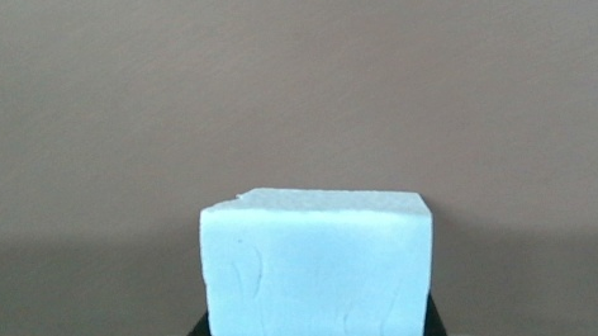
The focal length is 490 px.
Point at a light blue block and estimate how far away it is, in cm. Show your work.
Location: (317, 274)
Endpoints: (209, 315), (424, 317)
Size in the image = √((424 − 209)² + (317 − 315)²) = 215 px
Actual size ≈ 5.2 cm
Depth = focal length × actual size ÷ size in the image = 490 × 5.2 ÷ 215 = 11.9 cm
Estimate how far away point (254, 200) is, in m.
0.136
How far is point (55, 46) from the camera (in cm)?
17.5
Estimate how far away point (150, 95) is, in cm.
17.6
